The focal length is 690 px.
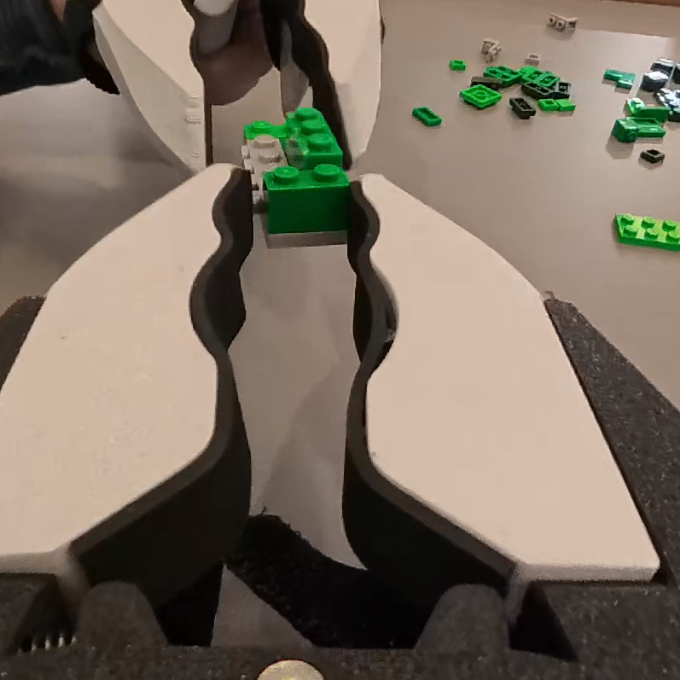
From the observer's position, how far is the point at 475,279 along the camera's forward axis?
0.10 m

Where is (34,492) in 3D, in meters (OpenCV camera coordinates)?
(-0.031, 0.014, 0.070)

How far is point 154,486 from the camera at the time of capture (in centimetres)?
7.1

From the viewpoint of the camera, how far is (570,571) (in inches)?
2.67

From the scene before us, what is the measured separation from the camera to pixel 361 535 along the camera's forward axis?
0.08 metres

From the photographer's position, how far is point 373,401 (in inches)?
3.19

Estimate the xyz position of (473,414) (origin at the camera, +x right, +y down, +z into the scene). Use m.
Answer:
(0.015, 0.007, 0.081)

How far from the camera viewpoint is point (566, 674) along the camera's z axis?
0.06m

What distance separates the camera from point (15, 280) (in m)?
0.24

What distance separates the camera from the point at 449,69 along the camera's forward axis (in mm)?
388

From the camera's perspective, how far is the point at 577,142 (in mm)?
335
